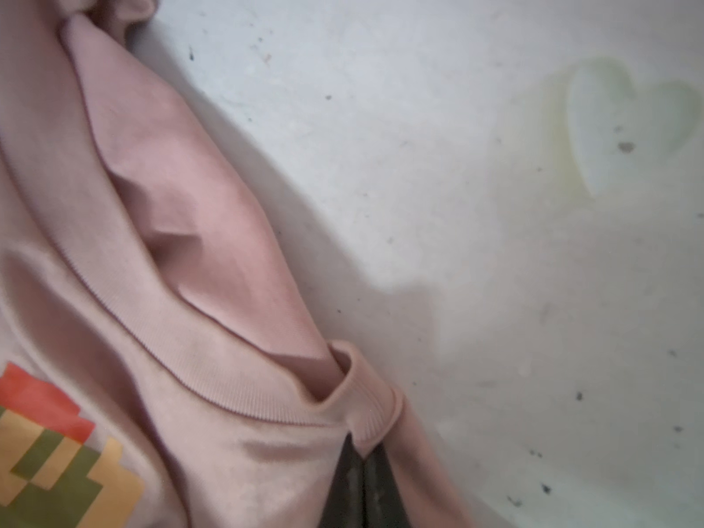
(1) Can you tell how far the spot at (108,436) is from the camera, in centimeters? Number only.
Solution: 10.8
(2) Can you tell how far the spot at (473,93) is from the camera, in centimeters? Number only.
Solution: 8.7
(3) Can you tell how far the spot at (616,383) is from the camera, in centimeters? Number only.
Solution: 8.0
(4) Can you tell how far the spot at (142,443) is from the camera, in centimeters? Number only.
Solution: 10.7
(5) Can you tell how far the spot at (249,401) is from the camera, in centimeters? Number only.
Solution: 9.6
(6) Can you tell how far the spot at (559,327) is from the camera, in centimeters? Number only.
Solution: 8.3
